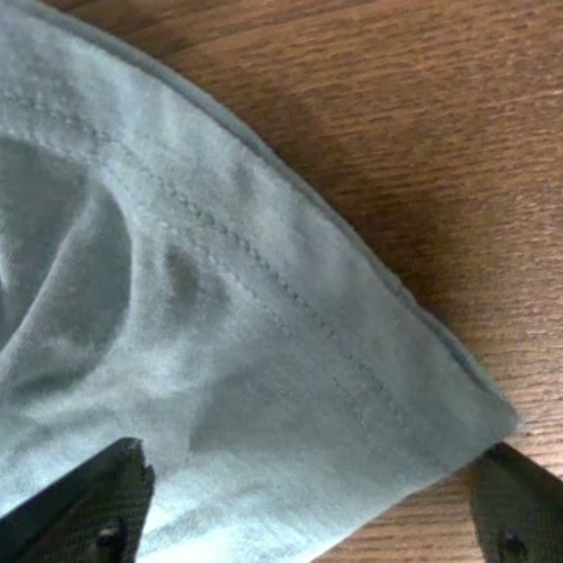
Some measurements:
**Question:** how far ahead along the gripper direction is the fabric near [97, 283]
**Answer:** 0.024 metres

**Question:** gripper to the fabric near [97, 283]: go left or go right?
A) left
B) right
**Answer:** A

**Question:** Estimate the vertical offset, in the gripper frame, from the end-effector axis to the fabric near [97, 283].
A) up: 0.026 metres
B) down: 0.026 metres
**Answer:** A

